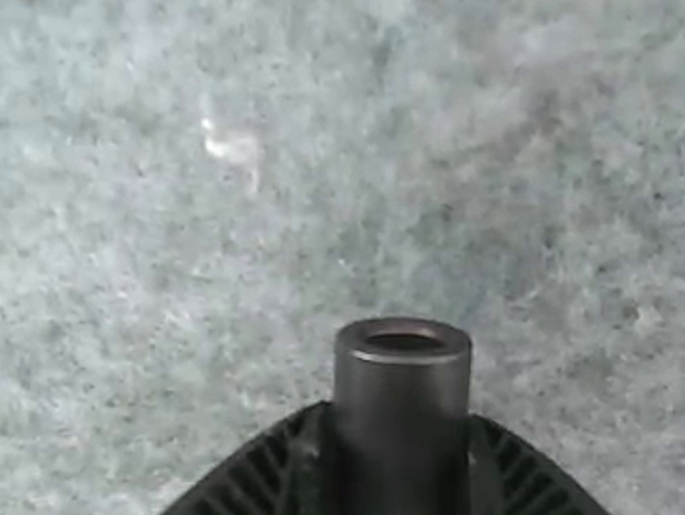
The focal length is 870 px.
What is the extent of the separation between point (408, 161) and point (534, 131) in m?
0.020

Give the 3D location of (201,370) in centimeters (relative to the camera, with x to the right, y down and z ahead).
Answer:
(-2.2, 1.8, 14.1)

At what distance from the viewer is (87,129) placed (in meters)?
0.139

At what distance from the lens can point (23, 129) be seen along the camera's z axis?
140 millimetres

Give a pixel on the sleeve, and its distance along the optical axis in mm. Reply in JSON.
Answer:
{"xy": [397, 500], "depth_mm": 116}

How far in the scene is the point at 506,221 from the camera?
13.1 cm

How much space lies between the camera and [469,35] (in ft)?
0.423

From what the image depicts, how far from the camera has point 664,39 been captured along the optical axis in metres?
0.125

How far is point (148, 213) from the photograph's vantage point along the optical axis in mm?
139

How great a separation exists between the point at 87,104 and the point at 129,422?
5.0cm

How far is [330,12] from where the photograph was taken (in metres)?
0.131

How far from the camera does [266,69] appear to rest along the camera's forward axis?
5.26 inches

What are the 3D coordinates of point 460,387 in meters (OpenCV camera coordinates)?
(0.016, 0.018, 0.116)

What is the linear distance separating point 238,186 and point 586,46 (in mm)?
57

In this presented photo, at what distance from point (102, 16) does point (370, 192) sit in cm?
4.8
